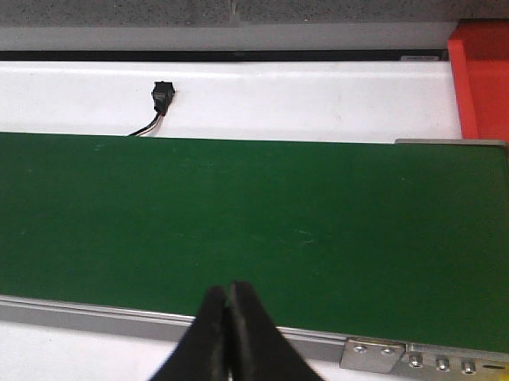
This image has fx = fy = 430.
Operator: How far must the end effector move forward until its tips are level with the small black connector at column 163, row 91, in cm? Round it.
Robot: About 39 cm.
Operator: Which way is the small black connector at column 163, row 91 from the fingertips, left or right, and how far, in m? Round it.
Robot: 0.07 m left.
